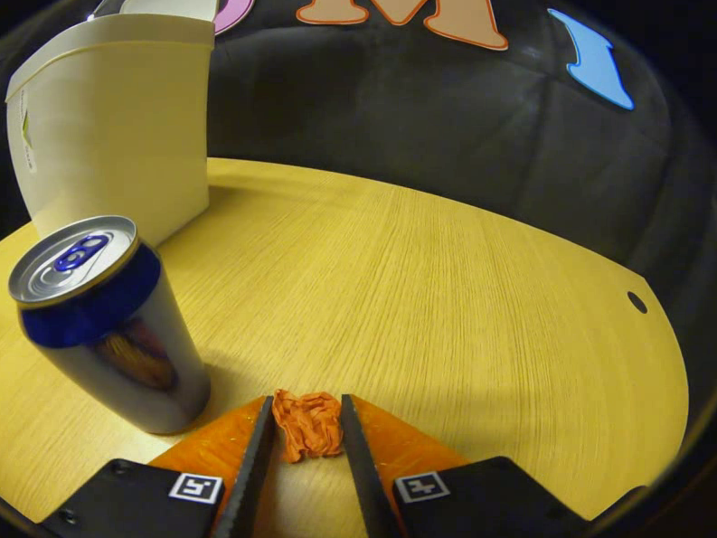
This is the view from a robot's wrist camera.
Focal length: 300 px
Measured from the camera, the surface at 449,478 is 2.5 in away.
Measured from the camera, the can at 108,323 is 2.6 in away.
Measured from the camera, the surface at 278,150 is 20.8 in away.
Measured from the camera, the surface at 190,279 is 8.4 in away.
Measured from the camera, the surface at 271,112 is 18.9 in away.
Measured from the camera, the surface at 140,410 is 3.5 in away.
